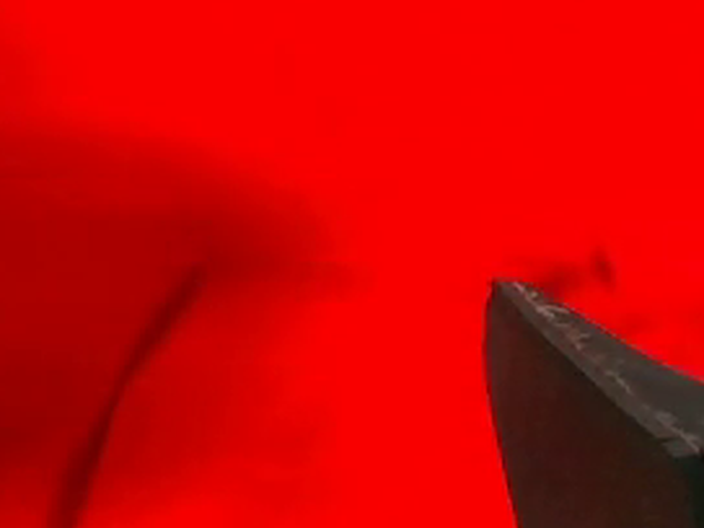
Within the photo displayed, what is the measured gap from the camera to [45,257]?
8.41 inches

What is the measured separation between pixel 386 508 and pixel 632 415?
204 mm

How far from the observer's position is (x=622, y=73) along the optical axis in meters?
0.27

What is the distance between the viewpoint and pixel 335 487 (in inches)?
11.14

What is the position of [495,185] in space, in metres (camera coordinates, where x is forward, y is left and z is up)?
(0.266, -0.036, 0.021)

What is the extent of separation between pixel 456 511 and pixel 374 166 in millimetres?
117

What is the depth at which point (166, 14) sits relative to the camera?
0.20 meters

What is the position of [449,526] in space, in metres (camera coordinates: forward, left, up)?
(0.308, -0.028, -0.076)

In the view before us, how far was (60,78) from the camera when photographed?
197 millimetres

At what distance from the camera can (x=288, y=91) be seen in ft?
0.73

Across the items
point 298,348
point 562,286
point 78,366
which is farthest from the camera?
point 562,286

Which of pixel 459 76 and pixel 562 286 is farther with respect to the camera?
pixel 562 286

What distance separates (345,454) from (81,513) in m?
0.07

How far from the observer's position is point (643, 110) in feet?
0.92

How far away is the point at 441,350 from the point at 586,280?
0.157 ft

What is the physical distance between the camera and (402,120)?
0.24 m

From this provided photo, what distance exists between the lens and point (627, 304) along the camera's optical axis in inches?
11.92

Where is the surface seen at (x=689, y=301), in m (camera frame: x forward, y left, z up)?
(0.314, -0.099, -0.010)

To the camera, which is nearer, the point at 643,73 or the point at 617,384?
the point at 617,384

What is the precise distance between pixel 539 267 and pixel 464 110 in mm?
54

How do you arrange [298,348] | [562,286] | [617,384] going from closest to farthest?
[617,384] → [298,348] → [562,286]

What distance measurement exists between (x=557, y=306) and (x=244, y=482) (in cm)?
15.2

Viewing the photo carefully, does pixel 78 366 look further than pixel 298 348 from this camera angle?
No
